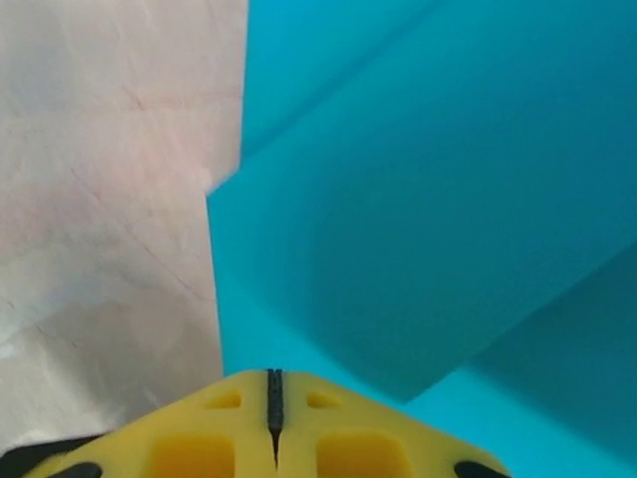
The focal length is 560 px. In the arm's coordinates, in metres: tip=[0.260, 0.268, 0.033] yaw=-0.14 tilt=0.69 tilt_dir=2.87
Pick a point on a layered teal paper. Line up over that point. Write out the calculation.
Layered teal paper: pixel (486, 127)
Going straight down, the gripper lands at: (347, 339)
Error right in the picture ≈ 0.022 m
Error up in the picture ≈ 0.046 m
Picture right, in the arm's axes = (cos(yaw), sin(yaw)) = (cos(-0.14), sin(-0.14)) = (0.990, -0.140)
Picture up, in the arm's axes = (-sin(yaw), cos(yaw)) = (0.140, 0.990)
Move = error right × picture right + error up × picture up = 0.022 × (0.990, -0.140) + 0.046 × (0.140, 0.990) = (0.028, 0.042) m
Goal = tip + move = (0.260, 0.268) + (0.028, 0.042) = (0.288, 0.310) m
Distance to move = √(0.028² + 0.042²) = 0.050 m
Lined up before moving (within 0.02 m)? 0.050 ≥ 0.02, so no
